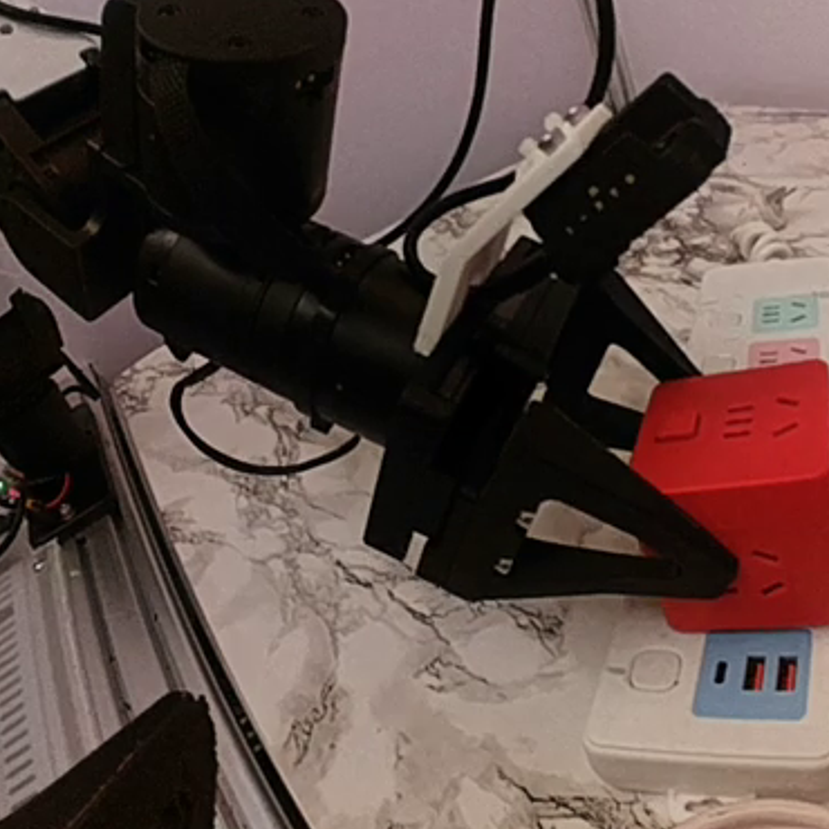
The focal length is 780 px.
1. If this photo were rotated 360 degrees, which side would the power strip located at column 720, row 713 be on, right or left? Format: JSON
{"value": "right"}
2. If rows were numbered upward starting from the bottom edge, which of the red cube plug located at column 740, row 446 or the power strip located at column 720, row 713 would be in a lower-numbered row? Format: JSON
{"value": "the power strip"}
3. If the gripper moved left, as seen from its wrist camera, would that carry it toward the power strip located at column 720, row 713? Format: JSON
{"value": "no"}
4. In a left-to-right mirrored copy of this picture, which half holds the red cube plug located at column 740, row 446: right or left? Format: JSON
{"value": "left"}
